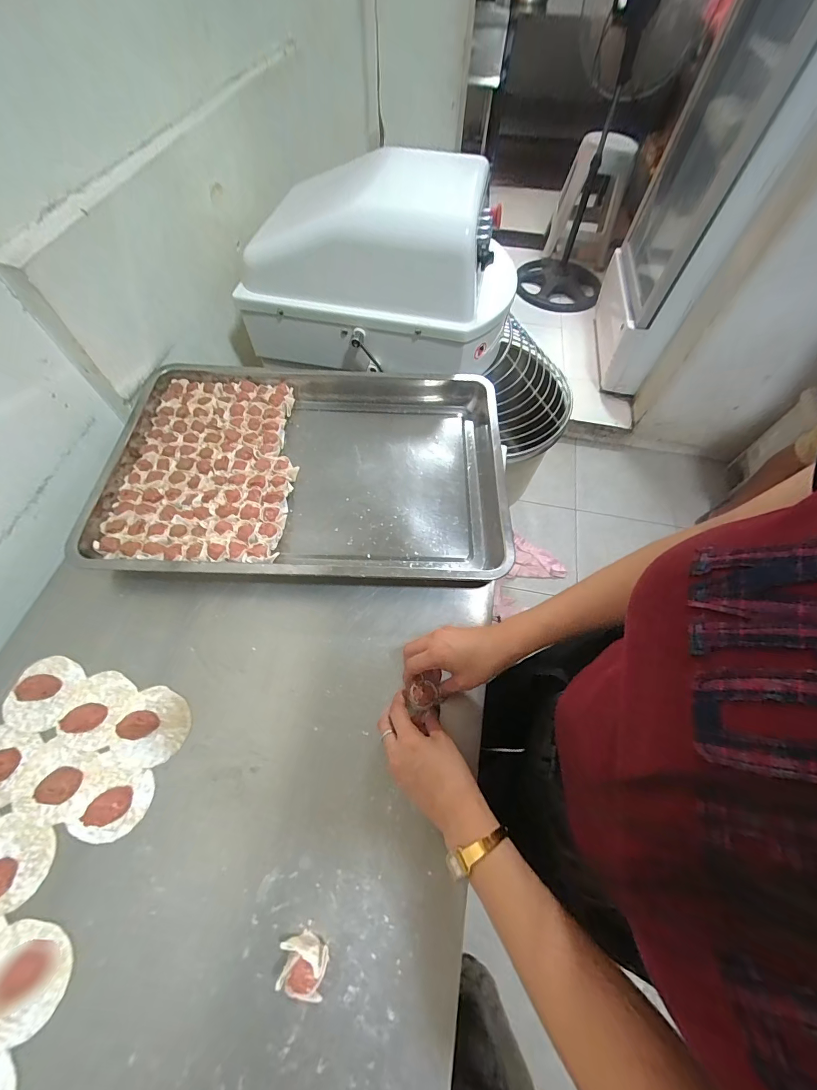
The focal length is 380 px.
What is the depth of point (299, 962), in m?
0.329
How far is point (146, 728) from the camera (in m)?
0.424
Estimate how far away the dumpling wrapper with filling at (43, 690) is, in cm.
44.8
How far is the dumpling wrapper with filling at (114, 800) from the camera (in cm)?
39.9
